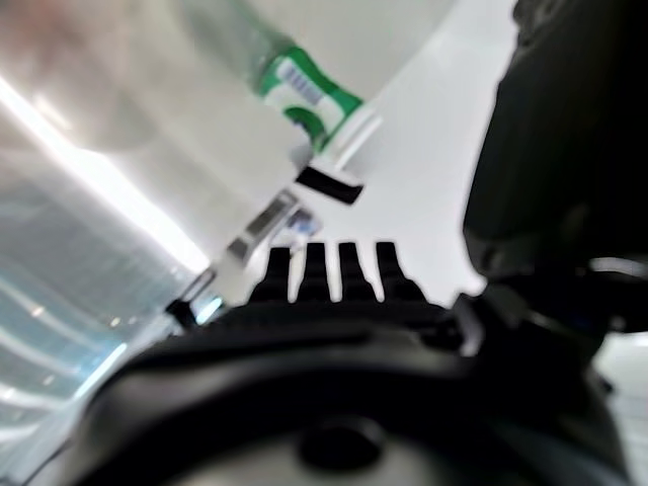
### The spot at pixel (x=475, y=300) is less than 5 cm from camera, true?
No

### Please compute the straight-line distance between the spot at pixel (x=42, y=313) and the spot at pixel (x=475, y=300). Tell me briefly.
Straight line: 24.3 cm.

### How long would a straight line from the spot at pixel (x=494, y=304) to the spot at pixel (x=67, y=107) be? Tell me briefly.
Around 15.1 cm, point to point.

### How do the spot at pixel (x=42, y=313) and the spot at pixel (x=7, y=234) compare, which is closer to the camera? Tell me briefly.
Closer: the spot at pixel (x=7, y=234)

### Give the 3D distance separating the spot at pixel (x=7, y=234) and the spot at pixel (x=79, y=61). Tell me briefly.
About 7.9 cm apart.

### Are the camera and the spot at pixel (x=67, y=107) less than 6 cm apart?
No

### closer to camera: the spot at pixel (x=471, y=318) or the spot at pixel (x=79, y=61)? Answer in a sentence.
The spot at pixel (x=471, y=318) is closer to the camera.

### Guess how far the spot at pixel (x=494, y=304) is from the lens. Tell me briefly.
6.7 cm from the camera.

